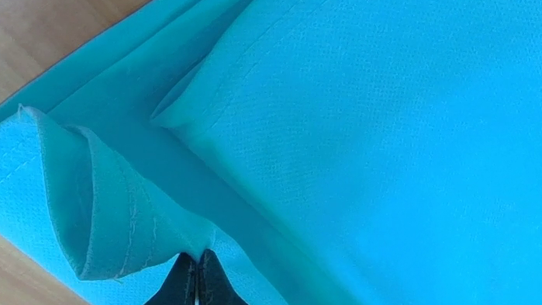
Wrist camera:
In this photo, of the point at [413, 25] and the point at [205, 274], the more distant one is the point at [413, 25].
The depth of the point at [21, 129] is 15 cm.
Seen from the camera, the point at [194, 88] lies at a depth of 17 cm.
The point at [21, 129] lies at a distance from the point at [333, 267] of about 15 cm.
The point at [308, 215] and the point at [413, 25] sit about 8 cm from each other.
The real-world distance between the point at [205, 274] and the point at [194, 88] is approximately 7 cm.
